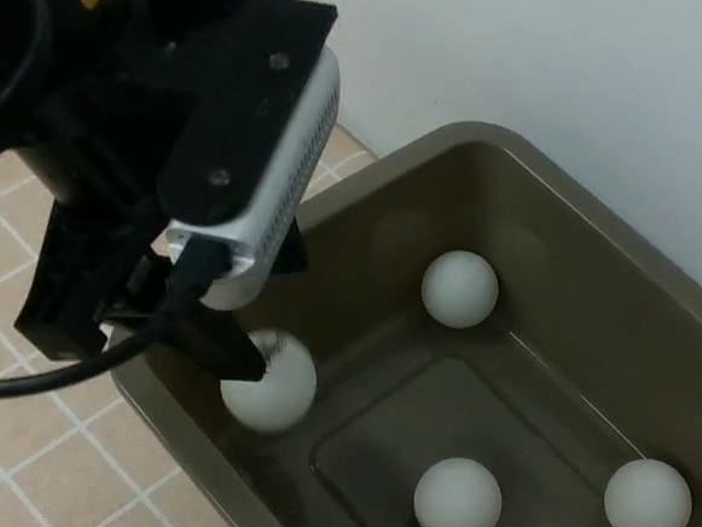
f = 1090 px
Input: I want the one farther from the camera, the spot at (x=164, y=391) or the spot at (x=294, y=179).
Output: The spot at (x=164, y=391).
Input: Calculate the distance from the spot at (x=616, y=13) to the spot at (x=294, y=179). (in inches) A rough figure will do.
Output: 8 inches.
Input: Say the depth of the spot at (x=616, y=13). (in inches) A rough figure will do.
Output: 18 inches.
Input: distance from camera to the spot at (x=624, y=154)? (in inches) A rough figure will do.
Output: 19 inches.
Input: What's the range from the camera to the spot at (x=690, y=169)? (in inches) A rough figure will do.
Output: 18 inches.
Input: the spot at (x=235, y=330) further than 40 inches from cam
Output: No.
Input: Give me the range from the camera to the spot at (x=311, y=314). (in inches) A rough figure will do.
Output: 21 inches.
